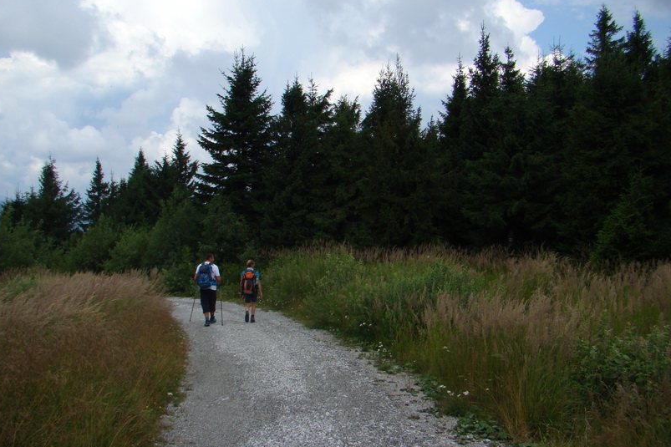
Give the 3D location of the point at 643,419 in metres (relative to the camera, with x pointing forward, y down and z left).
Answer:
(3.63, 1.62, -2.54)

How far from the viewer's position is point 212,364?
7.90 meters

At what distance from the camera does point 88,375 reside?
16.7 feet

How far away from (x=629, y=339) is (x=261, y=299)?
13808mm

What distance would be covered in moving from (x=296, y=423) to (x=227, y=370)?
2829 millimetres

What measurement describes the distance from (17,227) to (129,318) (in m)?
26.9

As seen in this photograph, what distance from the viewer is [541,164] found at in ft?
84.5

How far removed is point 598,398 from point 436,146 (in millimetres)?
26226

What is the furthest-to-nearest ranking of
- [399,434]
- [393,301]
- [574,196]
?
[574,196] > [393,301] > [399,434]

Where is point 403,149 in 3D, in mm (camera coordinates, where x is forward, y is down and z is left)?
(24511, -4050, -3730)

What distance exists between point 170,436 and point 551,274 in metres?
8.52

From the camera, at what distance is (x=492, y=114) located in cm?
2963

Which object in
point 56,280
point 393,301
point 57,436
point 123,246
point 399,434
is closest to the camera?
point 57,436

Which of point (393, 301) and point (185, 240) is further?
point (185, 240)

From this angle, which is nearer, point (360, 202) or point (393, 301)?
point (393, 301)

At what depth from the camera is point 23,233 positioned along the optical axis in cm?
3087

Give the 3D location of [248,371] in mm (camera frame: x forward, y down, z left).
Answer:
(7281, 2429, 1427)

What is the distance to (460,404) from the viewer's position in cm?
521

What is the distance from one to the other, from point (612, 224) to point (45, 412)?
18.9 metres

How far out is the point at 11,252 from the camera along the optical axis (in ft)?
90.4

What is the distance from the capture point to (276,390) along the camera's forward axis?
619cm

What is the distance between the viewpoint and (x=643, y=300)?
7.52 meters

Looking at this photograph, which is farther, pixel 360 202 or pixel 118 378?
pixel 360 202
